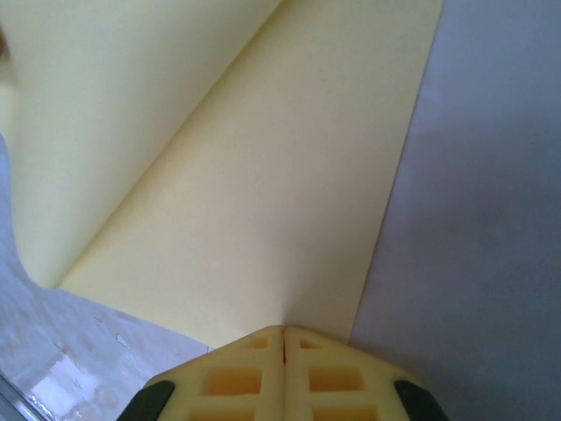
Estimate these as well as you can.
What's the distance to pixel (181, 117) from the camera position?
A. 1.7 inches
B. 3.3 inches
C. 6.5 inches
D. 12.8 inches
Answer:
B.
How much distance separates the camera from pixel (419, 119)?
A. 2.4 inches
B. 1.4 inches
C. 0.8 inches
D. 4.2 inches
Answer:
A.
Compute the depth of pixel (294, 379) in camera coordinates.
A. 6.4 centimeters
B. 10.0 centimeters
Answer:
A.
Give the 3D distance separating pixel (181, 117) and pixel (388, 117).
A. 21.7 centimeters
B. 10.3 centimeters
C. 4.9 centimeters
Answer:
C.
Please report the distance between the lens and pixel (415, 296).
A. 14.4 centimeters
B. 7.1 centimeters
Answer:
B.
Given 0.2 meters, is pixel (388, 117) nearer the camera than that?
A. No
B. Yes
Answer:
B.
